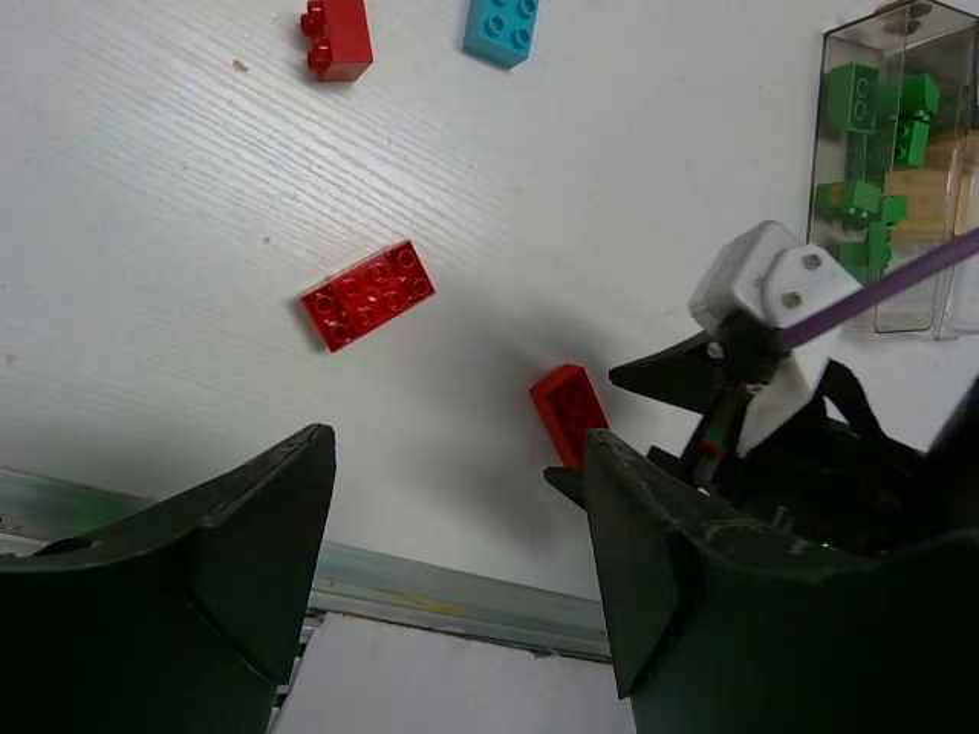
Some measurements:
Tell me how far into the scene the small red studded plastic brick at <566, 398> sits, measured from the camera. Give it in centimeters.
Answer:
Approximately 36.6 cm.
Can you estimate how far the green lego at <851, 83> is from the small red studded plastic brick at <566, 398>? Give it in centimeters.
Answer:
Approximately 32.8 cm.
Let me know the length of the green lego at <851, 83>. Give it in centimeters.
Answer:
It's 4.8 cm long.
